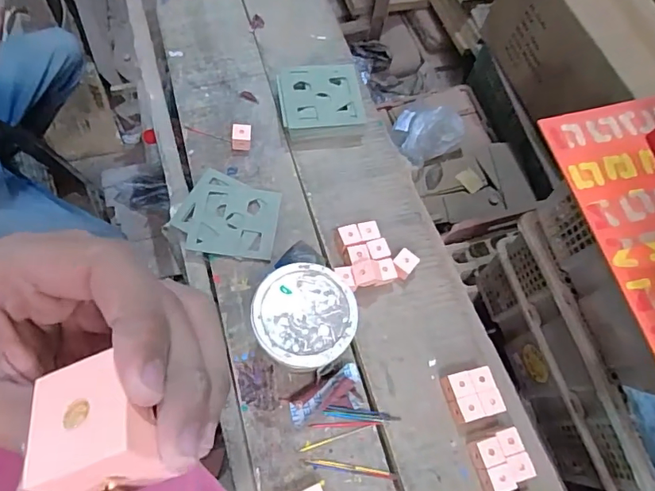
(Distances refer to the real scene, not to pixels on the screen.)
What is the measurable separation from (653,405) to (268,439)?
1.599 ft

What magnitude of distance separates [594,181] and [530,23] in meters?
0.659

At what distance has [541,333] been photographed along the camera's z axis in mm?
916

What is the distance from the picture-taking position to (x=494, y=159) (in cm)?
143.7

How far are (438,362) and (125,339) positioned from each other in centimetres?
63.9

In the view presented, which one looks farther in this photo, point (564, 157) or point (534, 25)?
point (534, 25)

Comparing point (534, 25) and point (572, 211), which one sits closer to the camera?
point (572, 211)

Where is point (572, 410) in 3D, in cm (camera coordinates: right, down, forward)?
(43.3, 29.3, 88.1)

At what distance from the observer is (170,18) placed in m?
0.948

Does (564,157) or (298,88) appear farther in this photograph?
(298,88)

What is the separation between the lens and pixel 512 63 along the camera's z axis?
128.3 centimetres

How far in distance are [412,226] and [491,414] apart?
0.306m

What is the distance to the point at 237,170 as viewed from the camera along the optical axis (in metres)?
0.823

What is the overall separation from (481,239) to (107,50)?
140.1 centimetres

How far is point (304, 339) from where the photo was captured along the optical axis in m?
0.577

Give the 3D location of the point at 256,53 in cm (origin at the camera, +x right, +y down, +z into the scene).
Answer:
(-14.4, -38.5, 94.6)

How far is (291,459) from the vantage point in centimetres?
63.4

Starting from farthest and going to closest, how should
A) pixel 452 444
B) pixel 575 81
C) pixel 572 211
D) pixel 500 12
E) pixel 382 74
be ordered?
pixel 382 74
pixel 500 12
pixel 575 81
pixel 572 211
pixel 452 444

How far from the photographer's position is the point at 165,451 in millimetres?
125

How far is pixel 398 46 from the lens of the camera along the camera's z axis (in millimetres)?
1819

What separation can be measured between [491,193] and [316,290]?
894 mm

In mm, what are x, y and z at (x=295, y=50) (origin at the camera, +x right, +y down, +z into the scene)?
(-67, -403, 982)

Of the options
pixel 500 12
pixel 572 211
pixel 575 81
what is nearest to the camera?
pixel 572 211
